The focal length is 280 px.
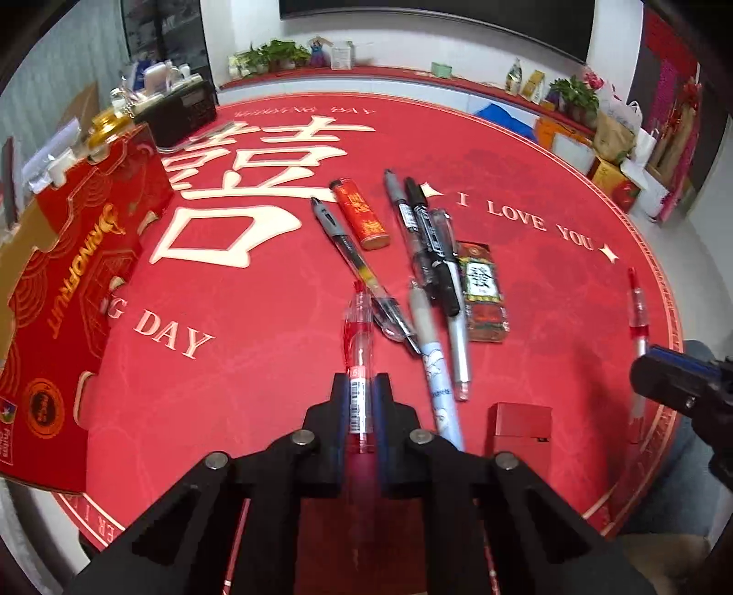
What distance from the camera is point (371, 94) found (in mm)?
410

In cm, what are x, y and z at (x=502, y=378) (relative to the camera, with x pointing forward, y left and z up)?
(13.2, -7.5, -3.5)

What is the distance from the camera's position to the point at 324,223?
0.610ft

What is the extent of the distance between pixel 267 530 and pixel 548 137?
5.802ft

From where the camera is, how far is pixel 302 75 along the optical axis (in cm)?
121.4

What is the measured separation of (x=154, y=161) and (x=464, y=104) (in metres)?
1.62

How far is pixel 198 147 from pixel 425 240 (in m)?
0.36

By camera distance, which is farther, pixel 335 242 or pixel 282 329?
pixel 335 242

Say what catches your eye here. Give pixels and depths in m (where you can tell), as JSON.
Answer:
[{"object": "printed card pack", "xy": [483, 293], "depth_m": 0.149}, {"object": "white marker", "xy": [458, 338], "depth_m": 0.135}, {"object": "red carton", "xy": [77, 293]}, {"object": "clear black pen", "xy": [361, 270]}, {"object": "black markers", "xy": [430, 247], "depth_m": 0.163}, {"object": "small red box", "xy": [520, 428], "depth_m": 0.108}]

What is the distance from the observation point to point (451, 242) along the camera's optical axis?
0.17m

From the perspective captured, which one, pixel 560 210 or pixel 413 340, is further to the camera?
pixel 560 210

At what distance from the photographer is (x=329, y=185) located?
0.699ft

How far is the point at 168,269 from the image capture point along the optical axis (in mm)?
175

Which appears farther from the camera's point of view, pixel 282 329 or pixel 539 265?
pixel 539 265

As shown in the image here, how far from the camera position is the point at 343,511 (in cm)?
10.0

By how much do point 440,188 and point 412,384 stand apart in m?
0.17

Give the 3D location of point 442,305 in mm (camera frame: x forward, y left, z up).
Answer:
(154, -47, 4)

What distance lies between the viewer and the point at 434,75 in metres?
1.18
